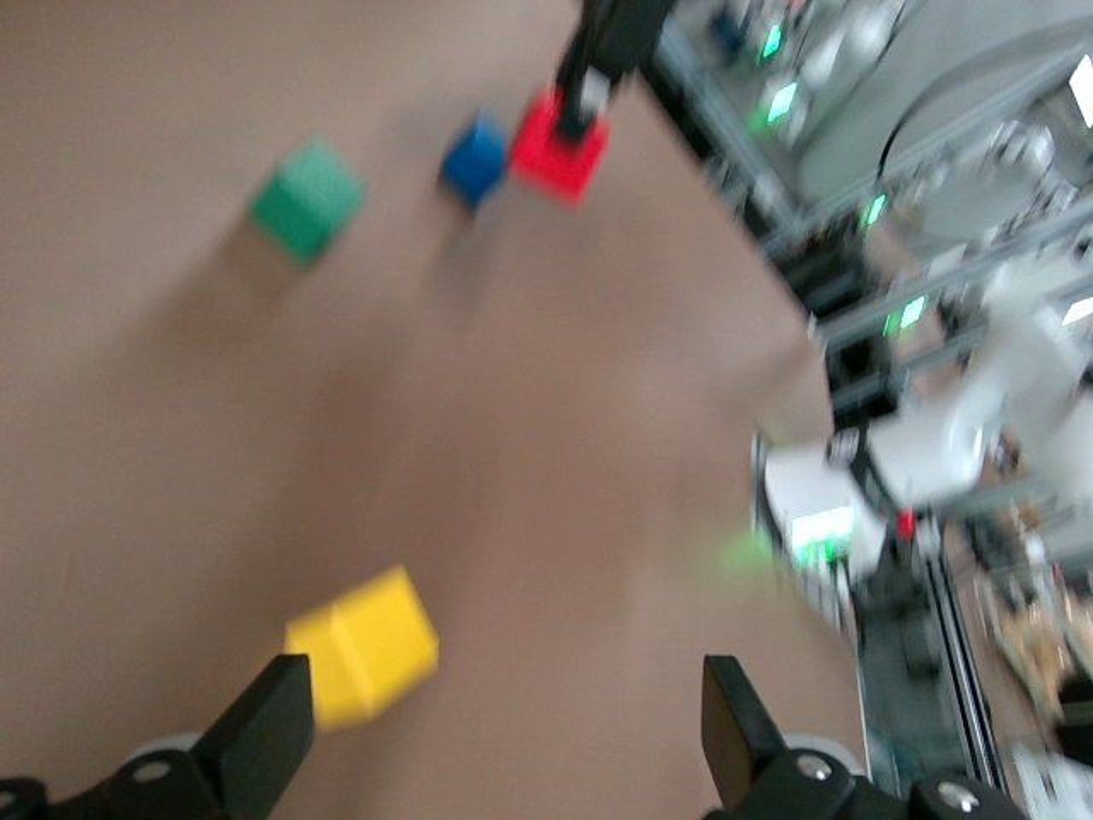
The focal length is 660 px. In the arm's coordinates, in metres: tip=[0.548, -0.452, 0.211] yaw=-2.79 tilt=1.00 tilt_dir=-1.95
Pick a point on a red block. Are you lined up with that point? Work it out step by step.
Red block: at (543, 158)
Where the gripper would land, going straight down: (178, 756)
Error right in the picture: about 0.110 m
Error up in the picture: about 0.415 m
Picture right, in the arm's axes = (cos(yaw), sin(yaw)) = (cos(-2.79), sin(-2.79)) = (-0.939, -0.344)
Picture up, in the arm's axes = (-sin(yaw), cos(yaw)) = (0.344, -0.939)
Move = error right * picture right + error up * picture up = 0.110 * (-0.939, -0.344) + 0.415 * (0.344, -0.939) = (0.039, -0.428) m
Goal = tip + move = (0.548, -0.452) + (0.039, -0.428) = (0.587, -0.880) m
Distance to move = sqrt(0.039^2 + (-0.428)^2) = 0.430 m
Lined up (within 0.02 m)? 0.430 >= 0.02, so no
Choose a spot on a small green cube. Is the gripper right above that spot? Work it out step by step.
Small green cube: at (313, 192)
Where the gripper would land, going straight down: (178, 756)
Error right in the picture: about -0.022 m (as if seen from straight overhead; perspective puts the point's pixel right of the landing spot)
Error up in the picture: about 0.338 m
Picture right, in the arm's axes = (cos(yaw), sin(yaw)) = (cos(-2.79), sin(-2.79)) = (-0.939, -0.344)
Picture up, in the arm's axes = (-sin(yaw), cos(yaw)) = (0.344, -0.939)
Move = error right * picture right + error up * picture up = -0.022 * (-0.939, -0.344) + 0.338 * (0.344, -0.939) = (0.137, -0.310) m
Goal = tip + move = (0.548, -0.452) + (0.137, -0.310) = (0.685, -0.762) m
Distance to move = sqrt(0.137^2 + (-0.310)^2) = 0.339 m
Lined up (within 0.02 m)? 0.339 >= 0.02, so no
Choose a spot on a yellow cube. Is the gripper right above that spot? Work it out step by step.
Yellow cube: at (369, 644)
Where the gripper would land, going straight down: (178, 756)
Error right in the picture: about 0.065 m
Error up in the picture: about 0.053 m
Picture right, in the arm's axes = (cos(yaw), sin(yaw)) = (cos(-2.79), sin(-2.79)) = (-0.939, -0.344)
Picture up, in the arm's axes = (-sin(yaw), cos(yaw)) = (0.344, -0.939)
Move = error right * picture right + error up * picture up = 0.065 * (-0.939, -0.344) + 0.053 * (0.344, -0.939) = (-0.043, -0.072) m
Goal = tip + move = (0.548, -0.452) + (-0.043, -0.072) = (0.505, -0.524) m
Distance to move = sqrt((-0.043)^2 + (-0.072)^2) = 0.084 m
Lined up (within 0.02 m)? 0.084 >= 0.02, so no
